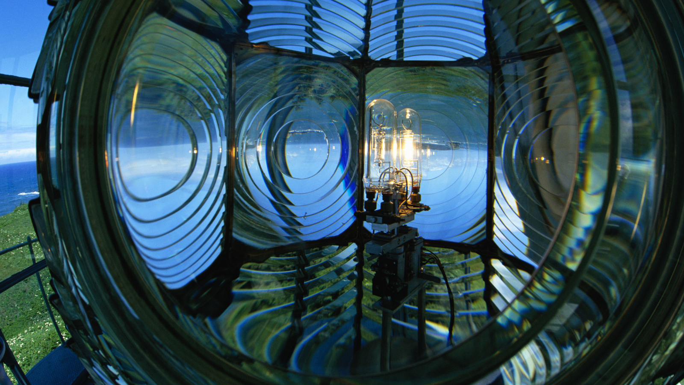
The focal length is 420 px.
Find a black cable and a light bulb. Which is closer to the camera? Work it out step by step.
Black cable: at (450, 296), depth ≈ 83.6 cm
Light bulb: at (380, 146), depth ≈ 96.7 cm
Comparison: 83.6 < 96.7
Closer: black cable
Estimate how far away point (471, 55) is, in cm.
92.8
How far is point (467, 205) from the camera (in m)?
1.00
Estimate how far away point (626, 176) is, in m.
0.31
